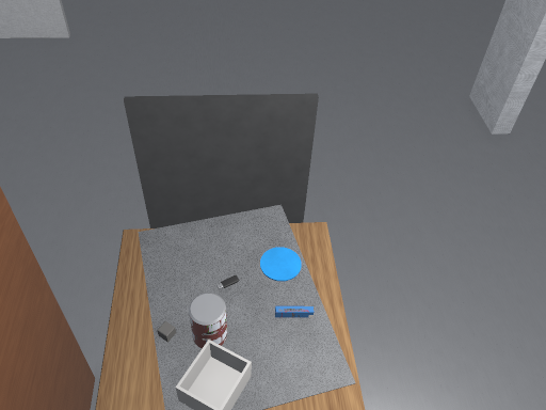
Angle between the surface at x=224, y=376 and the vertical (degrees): 90 degrees
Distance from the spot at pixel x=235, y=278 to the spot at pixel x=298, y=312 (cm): 17cm
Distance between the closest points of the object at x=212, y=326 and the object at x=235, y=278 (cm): 8cm
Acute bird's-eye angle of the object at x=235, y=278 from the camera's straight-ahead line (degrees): 56 degrees
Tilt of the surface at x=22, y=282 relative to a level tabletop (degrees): 90 degrees
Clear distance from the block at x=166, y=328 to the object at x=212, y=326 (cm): 4cm
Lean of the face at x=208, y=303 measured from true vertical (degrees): 90 degrees
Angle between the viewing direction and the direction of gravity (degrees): 43 degrees
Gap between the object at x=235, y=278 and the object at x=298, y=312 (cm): 11cm
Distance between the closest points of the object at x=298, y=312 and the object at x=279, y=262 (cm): 8cm
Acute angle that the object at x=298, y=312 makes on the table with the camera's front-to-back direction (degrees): 86 degrees
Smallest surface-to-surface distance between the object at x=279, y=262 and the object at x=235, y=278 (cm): 6cm
